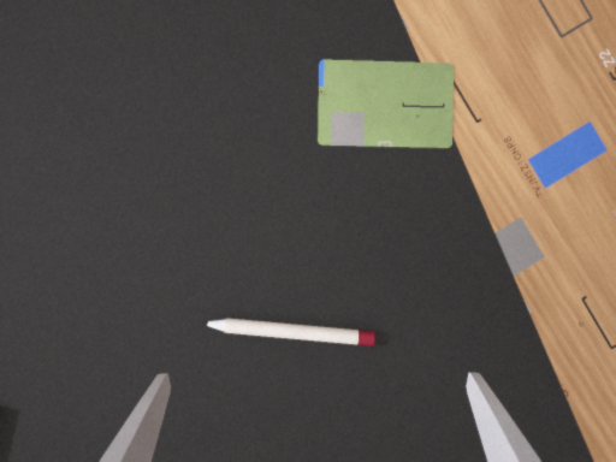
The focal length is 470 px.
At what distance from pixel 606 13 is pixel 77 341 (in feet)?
1.30

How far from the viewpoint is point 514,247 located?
0.30 m

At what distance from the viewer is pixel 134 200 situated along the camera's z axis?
29.3 cm

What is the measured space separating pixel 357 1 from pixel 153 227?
19.3 centimetres

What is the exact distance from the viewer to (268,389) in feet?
0.97

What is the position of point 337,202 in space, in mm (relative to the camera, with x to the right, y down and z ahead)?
(19, -18, 297)

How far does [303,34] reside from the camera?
11.66 inches

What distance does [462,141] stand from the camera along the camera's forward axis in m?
0.30

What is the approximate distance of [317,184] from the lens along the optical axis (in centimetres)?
29.7

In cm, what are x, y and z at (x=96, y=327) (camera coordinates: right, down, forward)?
(-13.2, 6.0, 29.2)

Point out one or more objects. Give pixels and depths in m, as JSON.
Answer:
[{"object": "card", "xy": [385, 104], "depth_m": 0.297}, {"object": "pen", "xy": [294, 331], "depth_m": 0.288}]

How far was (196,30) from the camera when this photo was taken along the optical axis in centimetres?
29.4

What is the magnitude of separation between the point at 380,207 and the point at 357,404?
4.98 inches

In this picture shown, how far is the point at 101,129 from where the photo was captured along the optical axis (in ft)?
0.96

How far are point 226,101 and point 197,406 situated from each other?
0.19m
